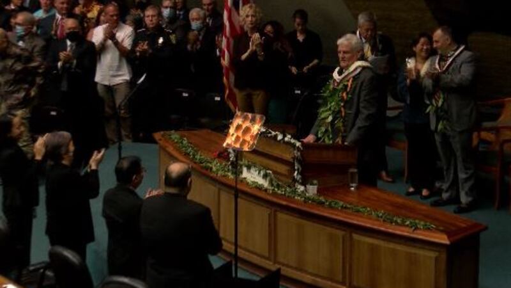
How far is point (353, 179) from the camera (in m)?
7.37
